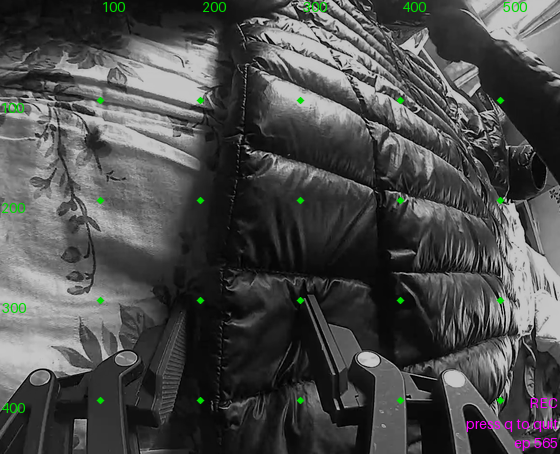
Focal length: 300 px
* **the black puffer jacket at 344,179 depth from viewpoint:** 5.5 inches.
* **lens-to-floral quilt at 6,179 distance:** 3.0 inches.
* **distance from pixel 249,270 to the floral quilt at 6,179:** 4.0 inches.
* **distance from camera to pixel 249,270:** 4.2 inches.
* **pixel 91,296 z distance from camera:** 3.6 inches.
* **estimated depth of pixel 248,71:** 5.1 inches.
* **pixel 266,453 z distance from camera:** 3.5 inches.
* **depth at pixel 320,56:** 7.2 inches.
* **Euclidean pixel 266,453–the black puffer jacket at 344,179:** 4.9 inches.
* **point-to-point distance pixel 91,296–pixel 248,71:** 4.7 inches.
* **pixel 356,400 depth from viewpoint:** 2.7 inches.
